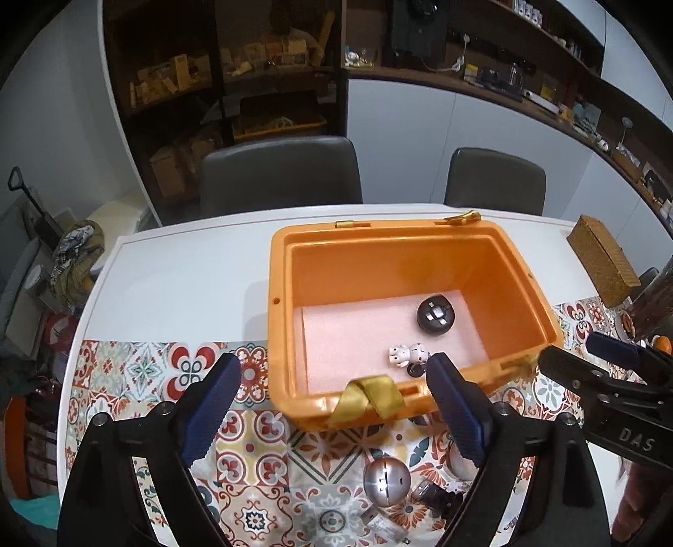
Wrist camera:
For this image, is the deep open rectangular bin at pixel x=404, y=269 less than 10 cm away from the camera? No
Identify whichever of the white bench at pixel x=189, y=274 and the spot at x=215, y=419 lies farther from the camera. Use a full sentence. Depth comparison of the white bench at pixel x=189, y=274 and the spot at x=215, y=419: the farther is the white bench at pixel x=189, y=274.
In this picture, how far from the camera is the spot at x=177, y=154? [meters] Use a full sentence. From where the picture was taken, the spot at x=177, y=154 is about 0.847 m away.
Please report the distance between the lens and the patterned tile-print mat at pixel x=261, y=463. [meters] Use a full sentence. The patterned tile-print mat at pixel x=261, y=463 lies at roughly 0.248 m from the camera.
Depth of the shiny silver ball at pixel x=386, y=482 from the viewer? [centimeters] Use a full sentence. In this image, the depth of the shiny silver ball at pixel x=386, y=482 is roughly 21.4 cm.
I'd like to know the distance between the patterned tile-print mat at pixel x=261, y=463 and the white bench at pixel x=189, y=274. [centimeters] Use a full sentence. Measured point to point, the patterned tile-print mat at pixel x=261, y=463 and the white bench at pixel x=189, y=274 are 34.0 cm apart.
